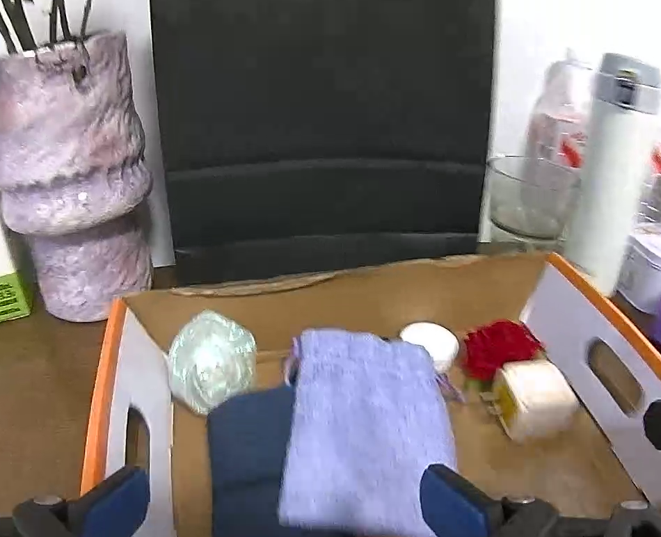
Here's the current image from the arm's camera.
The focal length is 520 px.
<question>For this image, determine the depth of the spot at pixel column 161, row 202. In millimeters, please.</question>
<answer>456 mm</answer>
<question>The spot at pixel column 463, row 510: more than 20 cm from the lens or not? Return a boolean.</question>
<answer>false</answer>
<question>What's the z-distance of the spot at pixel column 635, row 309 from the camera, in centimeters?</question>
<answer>44.8 cm</answer>
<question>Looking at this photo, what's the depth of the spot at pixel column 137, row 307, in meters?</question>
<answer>0.330 m</answer>
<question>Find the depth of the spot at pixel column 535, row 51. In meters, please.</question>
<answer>0.468 m</answer>
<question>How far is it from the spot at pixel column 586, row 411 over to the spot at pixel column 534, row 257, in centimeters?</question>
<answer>12.4 cm</answer>
